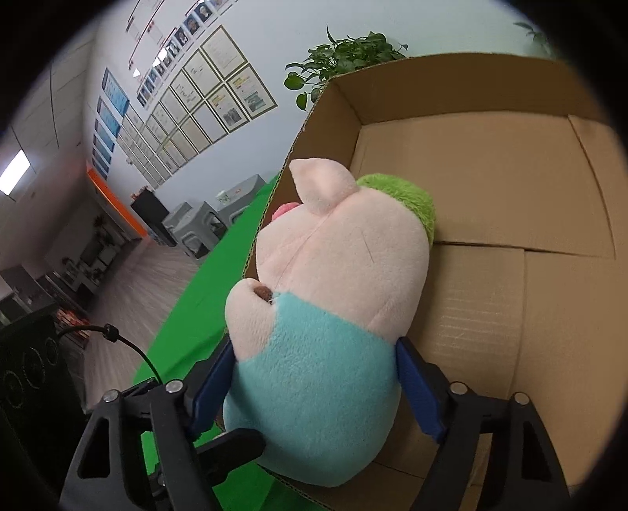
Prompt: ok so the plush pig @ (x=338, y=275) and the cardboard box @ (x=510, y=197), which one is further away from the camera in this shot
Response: cardboard box

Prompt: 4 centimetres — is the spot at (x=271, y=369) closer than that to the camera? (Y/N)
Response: N

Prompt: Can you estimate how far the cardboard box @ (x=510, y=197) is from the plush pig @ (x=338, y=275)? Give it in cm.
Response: 16.9

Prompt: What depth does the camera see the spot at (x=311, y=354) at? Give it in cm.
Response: 9.0

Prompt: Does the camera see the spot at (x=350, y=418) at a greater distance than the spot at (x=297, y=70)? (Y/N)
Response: N

